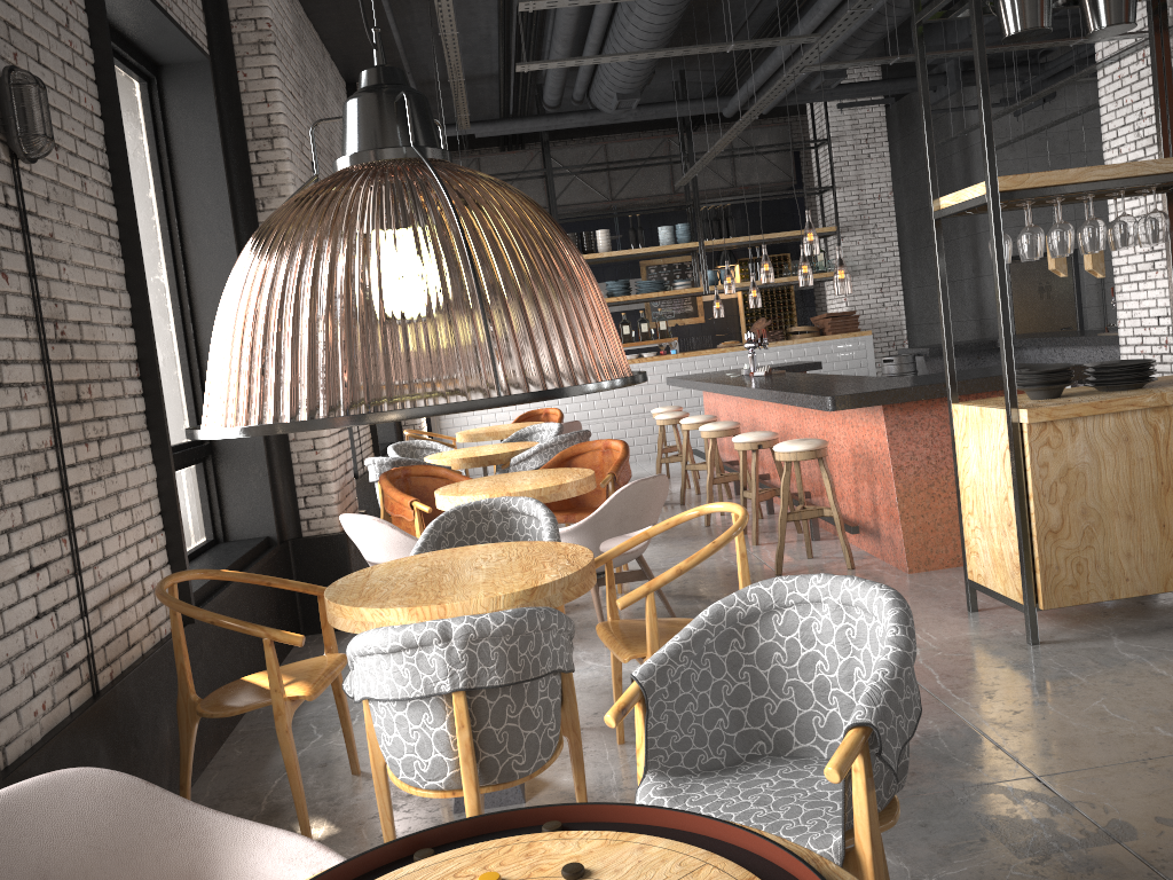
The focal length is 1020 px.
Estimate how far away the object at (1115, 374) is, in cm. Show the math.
Edges: (1084, 374), (1155, 376)
True size ≈ 32.8 cm
Size in the image = √((1155 − 1084)² + (376 − 374)²) = 71 px
Distance from the camera = focal length × true size / size in the image = 1020 × 32.8 / 71 = 471.2 cm
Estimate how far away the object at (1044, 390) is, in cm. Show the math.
Edges: (1019, 387), (1069, 383)
True size ≈ 23.3 cm
Size in the image = √((1069 − 1019)² + (387 − 383)²) = 50 px
Distance from the camera = focal length × true size / size in the image = 1020 × 23.3 / 50 = 475.3 cm
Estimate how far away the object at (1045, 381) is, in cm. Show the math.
Edges: (1017, 382), (1072, 379)
True size ≈ 25.5 cm
Size in the image = √((1072 − 1017)² + (382 − 379)²) = 55 px
Distance from the camera = focal length × true size / size in the image = 1020 × 25.5 / 55 = 472.9 cm
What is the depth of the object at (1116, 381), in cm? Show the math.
Edges: (1084, 380), (1155, 379)
True size ≈ 33.0 cm
Size in the image = √((1155 − 1084)² + (380 − 379)²) = 71 px
Distance from the camera = focal length × true size / size in the image = 1020 × 33.0 / 71 = 474.1 cm
